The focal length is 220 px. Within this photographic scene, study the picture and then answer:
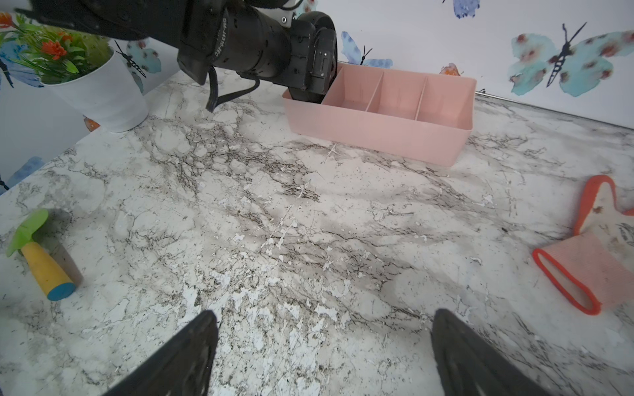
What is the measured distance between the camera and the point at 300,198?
13.54 inches

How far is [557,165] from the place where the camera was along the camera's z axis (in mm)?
327

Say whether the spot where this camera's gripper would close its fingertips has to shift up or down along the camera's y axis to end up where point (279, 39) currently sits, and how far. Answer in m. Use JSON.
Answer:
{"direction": "up", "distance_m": 0.204}

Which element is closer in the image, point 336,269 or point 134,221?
point 336,269

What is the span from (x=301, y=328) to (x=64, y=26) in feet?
0.966

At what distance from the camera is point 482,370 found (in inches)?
2.65

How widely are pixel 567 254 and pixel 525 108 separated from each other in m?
0.268

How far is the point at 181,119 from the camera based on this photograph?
1.587ft

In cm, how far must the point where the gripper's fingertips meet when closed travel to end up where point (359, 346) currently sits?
17.8

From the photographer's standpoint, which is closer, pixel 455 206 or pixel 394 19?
pixel 455 206

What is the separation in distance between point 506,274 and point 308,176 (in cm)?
28.3

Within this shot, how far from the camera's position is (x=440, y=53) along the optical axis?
44.3cm

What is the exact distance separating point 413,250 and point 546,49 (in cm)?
39.1

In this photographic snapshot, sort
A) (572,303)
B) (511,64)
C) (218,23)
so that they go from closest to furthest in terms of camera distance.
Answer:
(218,23), (572,303), (511,64)

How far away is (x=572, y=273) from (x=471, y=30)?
38.8 cm

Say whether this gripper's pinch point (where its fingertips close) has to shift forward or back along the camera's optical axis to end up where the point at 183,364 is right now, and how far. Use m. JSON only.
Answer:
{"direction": "back", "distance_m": 0.020}

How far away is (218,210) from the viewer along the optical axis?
34.8 centimetres

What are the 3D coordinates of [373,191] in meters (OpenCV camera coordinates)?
(0.084, -0.008, 0.337)

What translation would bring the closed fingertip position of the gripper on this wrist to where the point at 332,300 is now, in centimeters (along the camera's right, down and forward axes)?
(1.5, 6.4, 16.8)

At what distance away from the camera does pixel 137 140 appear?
0.461 m

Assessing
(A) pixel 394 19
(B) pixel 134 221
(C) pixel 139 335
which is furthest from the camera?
(A) pixel 394 19

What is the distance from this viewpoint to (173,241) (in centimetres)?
32.7

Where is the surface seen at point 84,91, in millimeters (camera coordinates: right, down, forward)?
(-412, -173, 389)

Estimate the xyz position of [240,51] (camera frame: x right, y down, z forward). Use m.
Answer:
(-0.069, -0.119, 0.196)

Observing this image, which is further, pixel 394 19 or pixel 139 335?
pixel 394 19

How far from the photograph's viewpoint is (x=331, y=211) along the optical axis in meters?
0.326

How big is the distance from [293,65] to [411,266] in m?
0.268
